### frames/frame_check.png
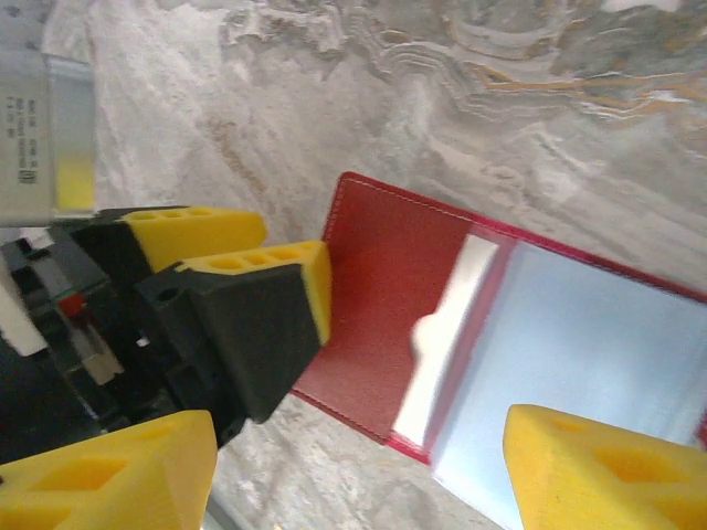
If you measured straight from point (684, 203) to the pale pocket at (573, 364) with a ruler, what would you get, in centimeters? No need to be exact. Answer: 6 centimeters
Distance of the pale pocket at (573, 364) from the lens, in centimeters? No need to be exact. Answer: 15 centimeters
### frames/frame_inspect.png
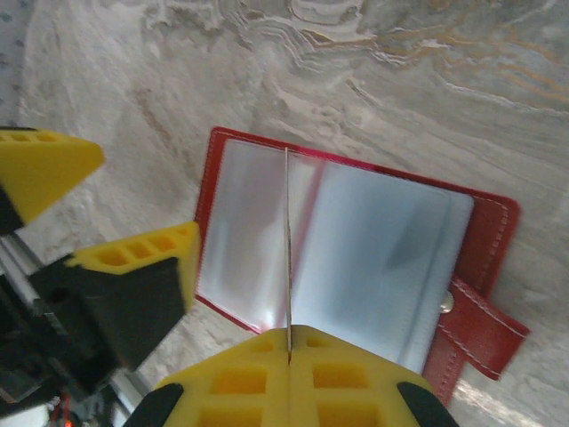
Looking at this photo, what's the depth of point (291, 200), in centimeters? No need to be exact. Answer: 19 centimeters
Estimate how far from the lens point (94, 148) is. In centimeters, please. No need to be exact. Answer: 22 centimeters
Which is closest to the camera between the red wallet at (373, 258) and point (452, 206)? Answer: Point (452, 206)
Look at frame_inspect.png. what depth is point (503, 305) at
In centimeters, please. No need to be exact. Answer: 13 centimeters
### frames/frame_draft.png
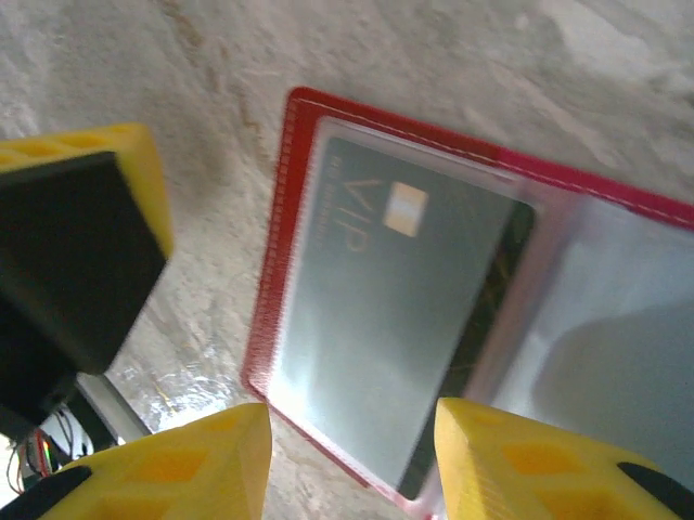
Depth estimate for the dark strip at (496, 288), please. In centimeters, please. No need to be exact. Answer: 10 centimeters
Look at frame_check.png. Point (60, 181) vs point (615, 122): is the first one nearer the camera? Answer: Yes
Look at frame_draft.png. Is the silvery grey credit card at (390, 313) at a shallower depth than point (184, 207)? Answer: Yes
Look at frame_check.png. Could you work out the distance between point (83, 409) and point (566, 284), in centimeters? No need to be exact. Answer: 16 centimeters
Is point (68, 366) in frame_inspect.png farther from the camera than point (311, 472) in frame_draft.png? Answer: No
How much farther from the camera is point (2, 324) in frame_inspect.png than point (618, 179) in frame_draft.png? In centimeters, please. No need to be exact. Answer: 5 centimeters
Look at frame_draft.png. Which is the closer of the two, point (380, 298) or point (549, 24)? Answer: Point (549, 24)
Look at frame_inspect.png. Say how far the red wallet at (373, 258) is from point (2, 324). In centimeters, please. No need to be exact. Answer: 15 centimeters
